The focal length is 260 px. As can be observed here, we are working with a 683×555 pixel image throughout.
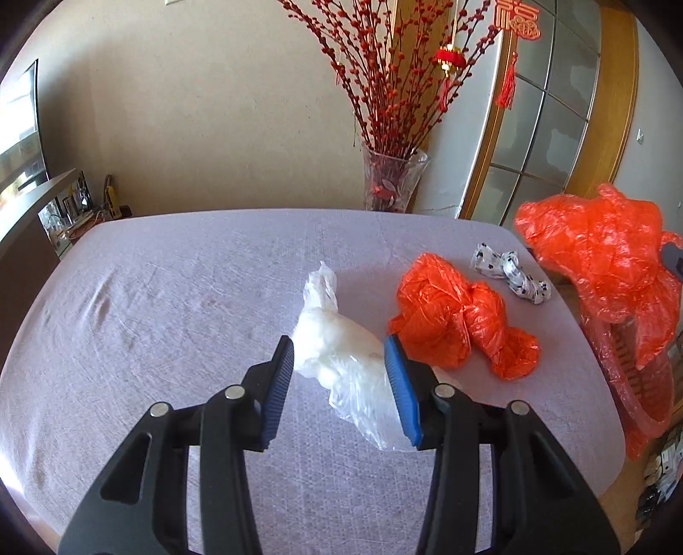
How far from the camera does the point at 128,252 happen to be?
239 millimetres

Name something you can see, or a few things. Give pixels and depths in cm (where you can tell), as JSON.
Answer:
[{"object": "low cabinet", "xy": [39, 205]}, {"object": "lilac-covered table", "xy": [150, 299], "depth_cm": 19.6}, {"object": "crumpled orange bag", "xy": [461, 316], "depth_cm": 18.6}, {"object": "crumpled white plastic bag", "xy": [337, 354], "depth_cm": 14.4}, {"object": "black-and-white spotted wrapper", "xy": [512, 276], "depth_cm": 23.7}]

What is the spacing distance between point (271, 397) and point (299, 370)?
8.0 cm

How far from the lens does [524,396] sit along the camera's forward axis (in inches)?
6.09

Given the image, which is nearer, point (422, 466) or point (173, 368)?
point (422, 466)

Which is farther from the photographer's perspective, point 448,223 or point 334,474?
point 448,223

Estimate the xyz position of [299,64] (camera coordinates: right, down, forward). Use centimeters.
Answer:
(-11.0, -59.2, 53.9)

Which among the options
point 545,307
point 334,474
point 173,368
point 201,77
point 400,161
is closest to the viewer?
point 334,474

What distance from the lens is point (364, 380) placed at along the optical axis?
0.441ft

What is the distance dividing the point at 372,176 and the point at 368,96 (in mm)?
155

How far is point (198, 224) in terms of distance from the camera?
28.4 cm

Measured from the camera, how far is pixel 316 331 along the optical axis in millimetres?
152

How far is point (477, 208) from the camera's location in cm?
125.2

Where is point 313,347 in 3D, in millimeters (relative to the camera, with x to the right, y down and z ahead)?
(-15, 39, 148)

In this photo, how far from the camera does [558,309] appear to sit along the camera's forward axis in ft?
0.75

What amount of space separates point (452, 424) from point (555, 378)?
0.656 ft

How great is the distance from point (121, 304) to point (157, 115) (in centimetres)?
75.7

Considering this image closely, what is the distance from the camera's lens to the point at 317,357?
0.478ft
